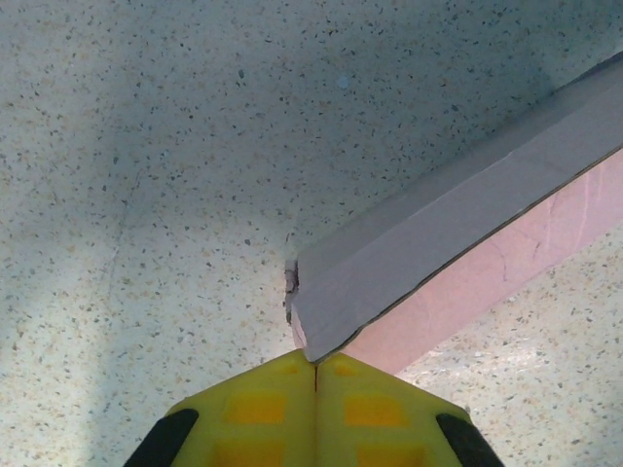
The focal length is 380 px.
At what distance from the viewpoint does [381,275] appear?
0.092m

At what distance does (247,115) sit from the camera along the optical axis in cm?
23.7

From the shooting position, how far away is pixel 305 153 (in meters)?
0.237

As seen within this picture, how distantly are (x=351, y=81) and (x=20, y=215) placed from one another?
0.733 feet

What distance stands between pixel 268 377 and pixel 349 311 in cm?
2.3

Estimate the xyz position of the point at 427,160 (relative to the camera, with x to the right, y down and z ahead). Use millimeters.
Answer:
(74, -46, 239)

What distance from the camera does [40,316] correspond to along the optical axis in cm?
23.4

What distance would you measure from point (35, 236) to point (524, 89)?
322mm

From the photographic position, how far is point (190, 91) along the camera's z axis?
23.6 cm

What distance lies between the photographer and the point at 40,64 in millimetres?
234

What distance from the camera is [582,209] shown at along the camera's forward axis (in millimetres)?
109

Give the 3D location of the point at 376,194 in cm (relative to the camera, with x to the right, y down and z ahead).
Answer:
(4.1, -2.4, 23.8)

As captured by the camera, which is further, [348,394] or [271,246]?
[271,246]

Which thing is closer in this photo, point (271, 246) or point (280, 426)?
point (280, 426)

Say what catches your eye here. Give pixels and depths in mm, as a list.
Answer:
- box wall (438, 234): 101 mm

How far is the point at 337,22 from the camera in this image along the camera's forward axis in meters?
0.237

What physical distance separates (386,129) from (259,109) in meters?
0.081

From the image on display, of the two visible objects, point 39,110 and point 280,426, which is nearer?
point 280,426
